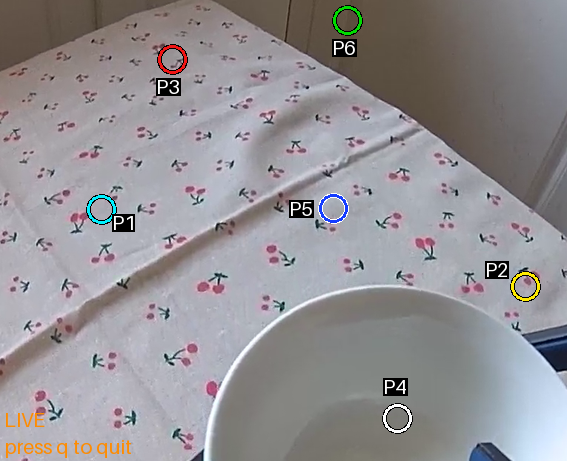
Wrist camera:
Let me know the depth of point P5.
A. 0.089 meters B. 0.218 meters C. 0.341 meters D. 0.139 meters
C
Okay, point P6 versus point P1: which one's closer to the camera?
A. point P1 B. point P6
A
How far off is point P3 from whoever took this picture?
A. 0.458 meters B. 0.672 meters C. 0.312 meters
A
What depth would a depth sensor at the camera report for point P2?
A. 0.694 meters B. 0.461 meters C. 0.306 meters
C
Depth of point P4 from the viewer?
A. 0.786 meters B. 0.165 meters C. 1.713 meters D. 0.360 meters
B
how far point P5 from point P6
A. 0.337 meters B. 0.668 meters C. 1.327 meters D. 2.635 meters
B
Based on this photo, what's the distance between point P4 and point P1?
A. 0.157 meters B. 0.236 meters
B
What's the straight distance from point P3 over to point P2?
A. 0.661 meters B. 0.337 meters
B
